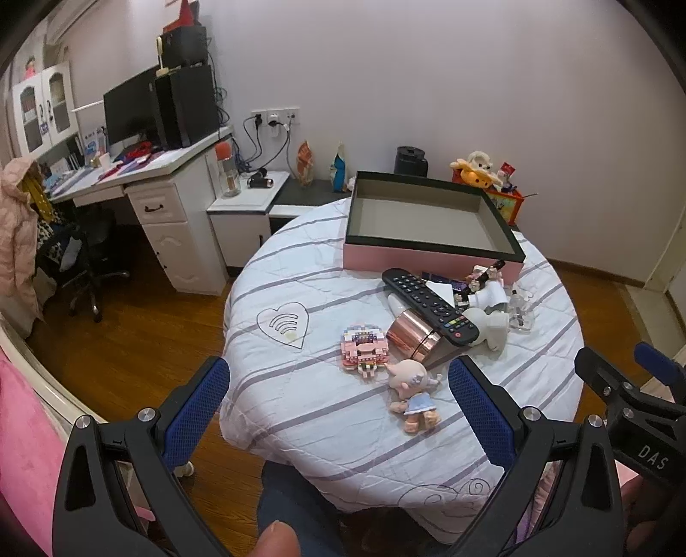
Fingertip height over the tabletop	14.6 centimetres
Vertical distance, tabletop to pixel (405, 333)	3.0 centimetres
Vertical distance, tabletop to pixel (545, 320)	0.0 centimetres
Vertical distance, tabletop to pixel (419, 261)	2.6 centimetres
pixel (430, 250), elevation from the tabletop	4.5 centimetres
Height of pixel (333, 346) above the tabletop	0.0 centimetres
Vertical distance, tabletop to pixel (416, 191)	2.5 centimetres
